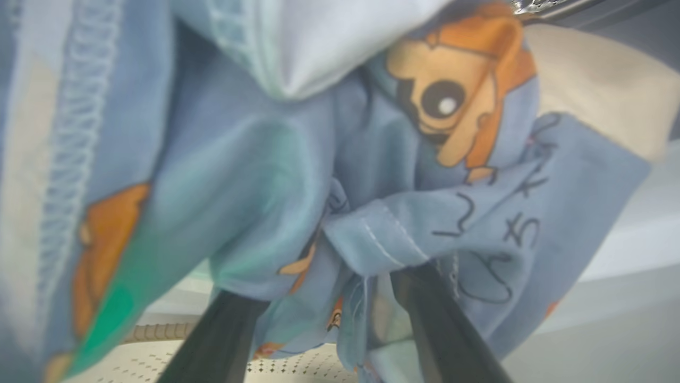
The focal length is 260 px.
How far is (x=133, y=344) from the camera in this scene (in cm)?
16.3

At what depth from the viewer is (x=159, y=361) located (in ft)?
0.598

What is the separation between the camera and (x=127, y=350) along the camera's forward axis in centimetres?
16.4
